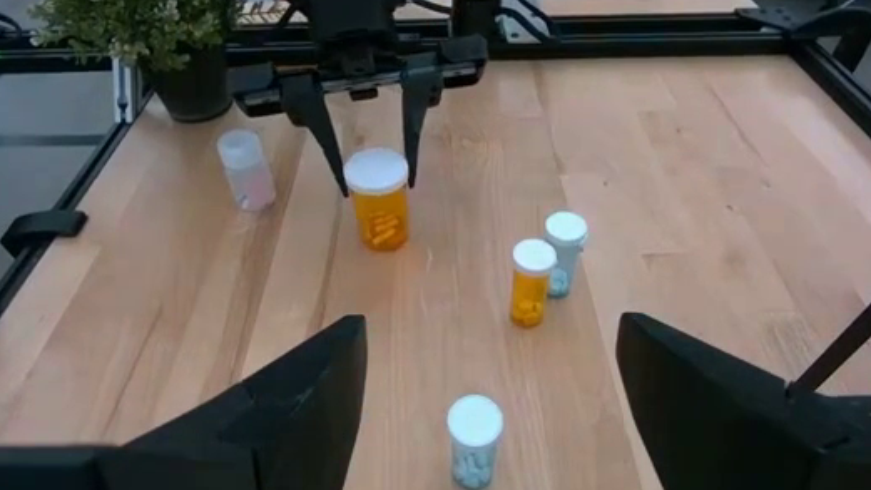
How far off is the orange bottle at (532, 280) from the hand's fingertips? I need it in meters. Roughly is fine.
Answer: I'd put it at 0.22 m.
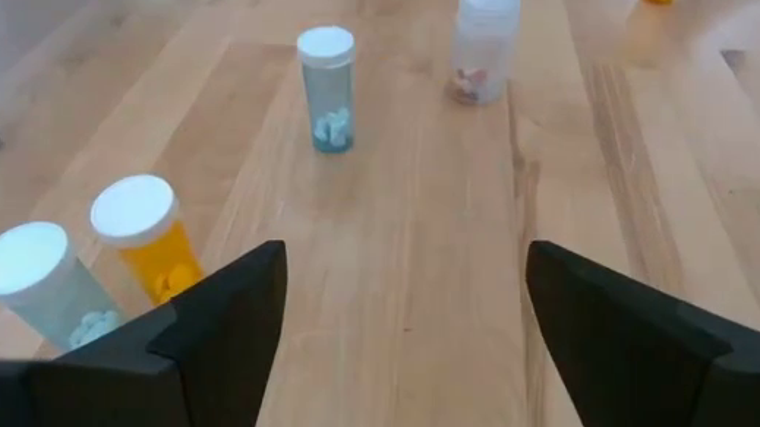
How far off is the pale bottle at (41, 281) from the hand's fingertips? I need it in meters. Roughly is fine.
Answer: I'd put it at 0.11 m.
